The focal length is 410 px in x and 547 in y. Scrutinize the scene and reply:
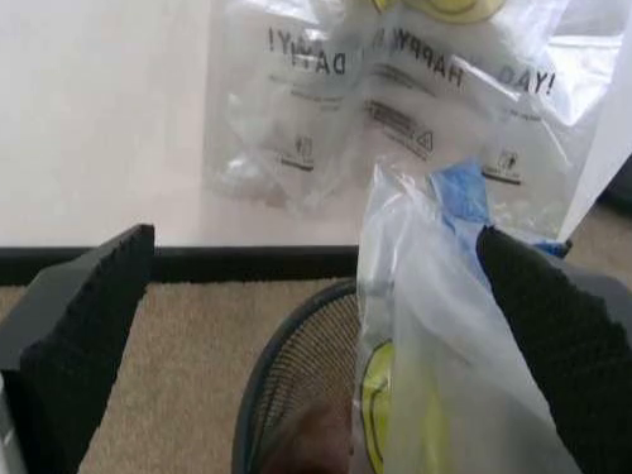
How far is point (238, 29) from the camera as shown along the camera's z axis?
329mm

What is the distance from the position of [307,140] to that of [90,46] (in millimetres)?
214

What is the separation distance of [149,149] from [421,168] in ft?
0.996

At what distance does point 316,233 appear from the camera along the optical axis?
59.5 cm

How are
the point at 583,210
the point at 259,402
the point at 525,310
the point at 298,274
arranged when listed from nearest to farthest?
1. the point at 525,310
2. the point at 259,402
3. the point at 298,274
4. the point at 583,210

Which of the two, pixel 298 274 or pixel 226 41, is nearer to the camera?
pixel 226 41

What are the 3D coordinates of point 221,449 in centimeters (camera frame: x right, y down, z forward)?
(-11.1, 18.6, 47.0)

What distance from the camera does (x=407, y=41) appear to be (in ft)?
1.358

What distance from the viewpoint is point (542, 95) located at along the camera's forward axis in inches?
15.46

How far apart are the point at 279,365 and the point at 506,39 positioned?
0.967ft

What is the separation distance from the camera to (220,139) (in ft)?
1.217

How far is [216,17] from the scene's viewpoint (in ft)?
1.063

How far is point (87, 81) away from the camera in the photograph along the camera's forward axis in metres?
0.382

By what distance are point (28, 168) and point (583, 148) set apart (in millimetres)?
561

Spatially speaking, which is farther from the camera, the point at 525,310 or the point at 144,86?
the point at 144,86

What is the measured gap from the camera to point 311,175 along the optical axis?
1.291ft

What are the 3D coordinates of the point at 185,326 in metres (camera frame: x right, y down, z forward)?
(-0.176, 0.091, 0.536)

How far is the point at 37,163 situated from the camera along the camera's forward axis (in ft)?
1.358

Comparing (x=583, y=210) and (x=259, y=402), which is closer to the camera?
(x=259, y=402)

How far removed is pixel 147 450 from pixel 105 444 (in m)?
0.045

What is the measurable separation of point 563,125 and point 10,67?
51.5 cm

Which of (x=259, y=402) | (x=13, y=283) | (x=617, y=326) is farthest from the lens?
(x=13, y=283)

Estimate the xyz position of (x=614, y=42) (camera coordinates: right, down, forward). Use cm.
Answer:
(26.2, -12.8, 38.4)
